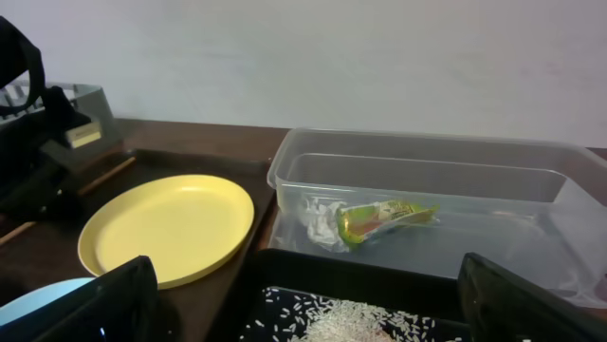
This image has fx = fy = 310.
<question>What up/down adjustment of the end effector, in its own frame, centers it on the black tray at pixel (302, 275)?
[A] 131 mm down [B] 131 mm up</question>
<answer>[A]</answer>
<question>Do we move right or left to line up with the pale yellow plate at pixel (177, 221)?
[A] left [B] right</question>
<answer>[A]</answer>
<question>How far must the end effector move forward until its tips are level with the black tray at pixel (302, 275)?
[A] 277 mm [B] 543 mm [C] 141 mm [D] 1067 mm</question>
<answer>[C]</answer>
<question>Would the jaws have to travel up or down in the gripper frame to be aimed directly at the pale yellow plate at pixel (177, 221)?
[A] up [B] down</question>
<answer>[B]</answer>
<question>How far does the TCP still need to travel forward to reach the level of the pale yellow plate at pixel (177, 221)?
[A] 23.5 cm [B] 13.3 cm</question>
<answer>[A]</answer>
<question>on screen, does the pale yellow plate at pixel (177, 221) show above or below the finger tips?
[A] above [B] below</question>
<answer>[A]</answer>
